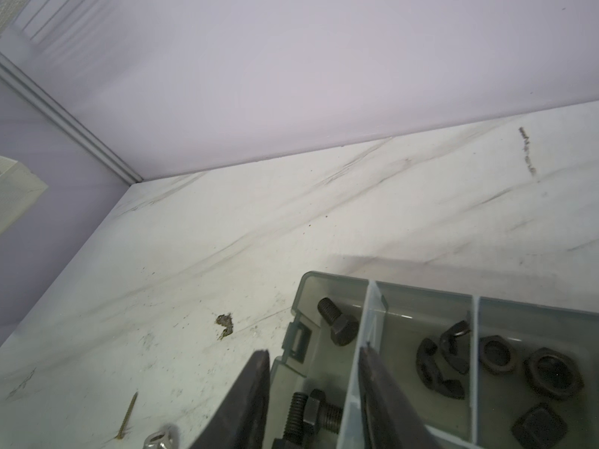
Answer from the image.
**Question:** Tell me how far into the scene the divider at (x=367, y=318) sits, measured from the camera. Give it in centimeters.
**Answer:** 17.1 cm

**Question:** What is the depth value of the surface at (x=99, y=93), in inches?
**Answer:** 20.9 in

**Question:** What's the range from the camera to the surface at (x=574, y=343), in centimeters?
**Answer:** 15.3 cm

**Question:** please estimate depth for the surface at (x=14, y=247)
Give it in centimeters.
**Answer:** 56.2 cm

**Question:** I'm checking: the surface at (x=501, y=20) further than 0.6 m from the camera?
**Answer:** no

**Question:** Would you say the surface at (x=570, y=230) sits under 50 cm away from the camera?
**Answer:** yes

